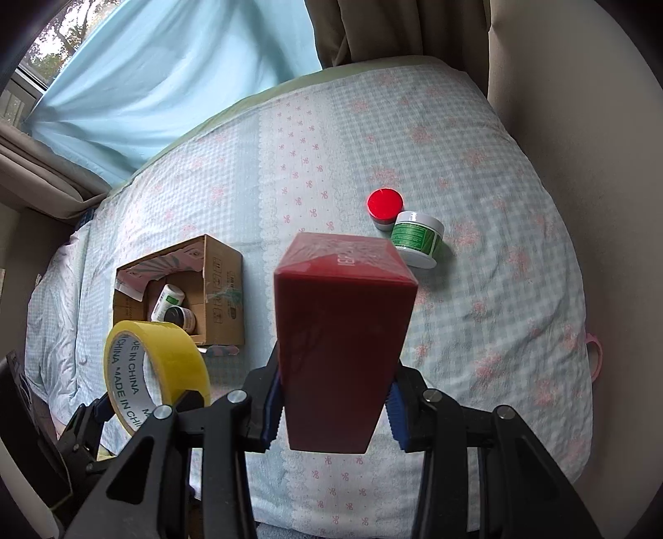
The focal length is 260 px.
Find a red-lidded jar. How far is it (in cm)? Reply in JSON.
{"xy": [385, 202], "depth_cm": 34.5}
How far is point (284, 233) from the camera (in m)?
0.42
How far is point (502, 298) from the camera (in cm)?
29.8
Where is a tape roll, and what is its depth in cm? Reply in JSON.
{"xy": [176, 360], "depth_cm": 13.6}
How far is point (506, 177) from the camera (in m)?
0.33
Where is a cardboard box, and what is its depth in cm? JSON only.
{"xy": [197, 264], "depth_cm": 43.1}
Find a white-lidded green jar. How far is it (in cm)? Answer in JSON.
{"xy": [417, 232], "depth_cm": 29.5}
